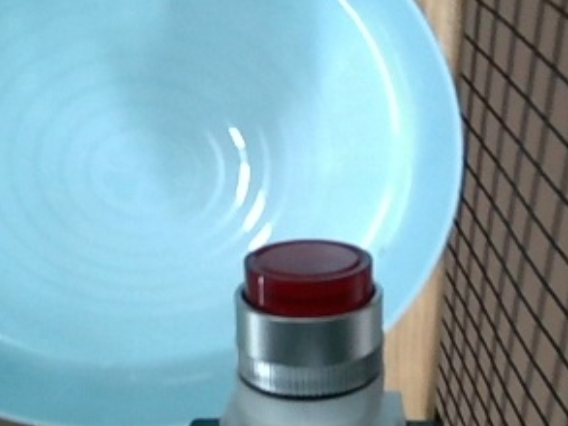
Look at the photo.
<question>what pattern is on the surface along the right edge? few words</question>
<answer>crisscrossing dark lines, like a mesh</answer>
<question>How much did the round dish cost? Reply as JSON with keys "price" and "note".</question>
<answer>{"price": null, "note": "can't tell the price from the photo"}</answer>
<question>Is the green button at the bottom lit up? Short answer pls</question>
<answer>The button is red, not green, and doesn't look lit.</answer>
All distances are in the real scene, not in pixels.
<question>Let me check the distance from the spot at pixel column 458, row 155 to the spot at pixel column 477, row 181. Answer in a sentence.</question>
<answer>It's about 18 millimeters.</answer>
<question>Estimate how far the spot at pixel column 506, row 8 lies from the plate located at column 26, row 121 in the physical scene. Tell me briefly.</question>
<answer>Estimated: 134 millimeters.</answer>
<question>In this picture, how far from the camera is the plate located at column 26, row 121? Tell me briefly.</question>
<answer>214 millimeters.</answer>
